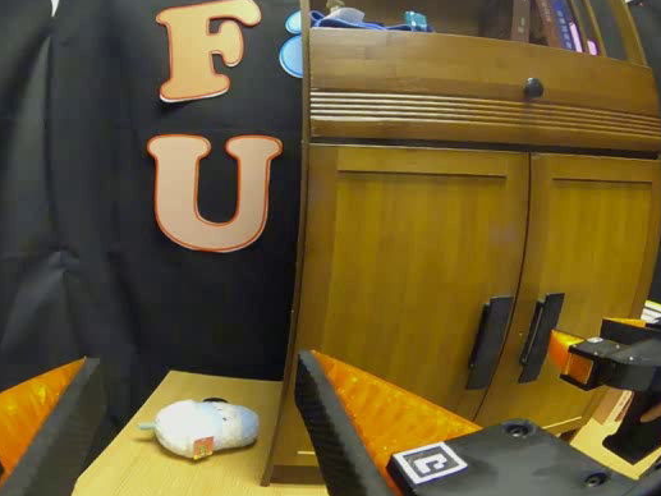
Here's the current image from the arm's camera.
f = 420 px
In this picture, how far from the camera is the small white plush toy located at <198, 428>?
=> 70.4 cm
i need the depth for the cabinet located at <472, 220>
=> 47.3 cm
The point at <249, 233> — depth?
=> 112.2 cm
I wonder if the point at <139, 344> is further away from the camera than the point at <17, 139>. Reply YES or NO.
=> YES
